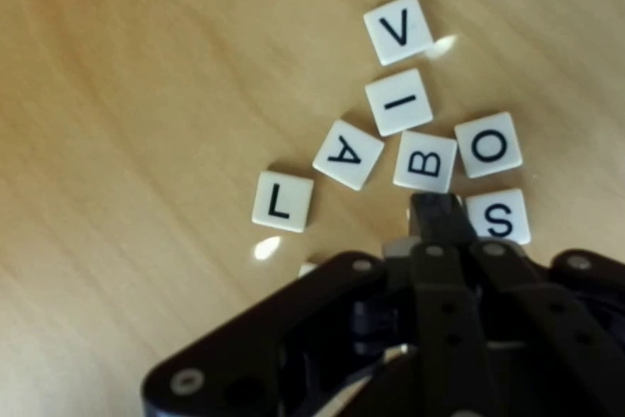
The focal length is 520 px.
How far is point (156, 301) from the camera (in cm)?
18.8
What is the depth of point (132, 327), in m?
0.189
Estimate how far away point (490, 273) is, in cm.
11.8
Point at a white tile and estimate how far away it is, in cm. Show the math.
Pixel: (395, 22)
Edges: (388, 3), (409, 56)
Apparent size = √((409 − 388)² + (56 − 3)²) = 57 px
Real size ≈ 1.9 cm
Distance = focal length × real size ÷ apparent size = 520 × 1.9 ÷ 57 = 17.3 cm
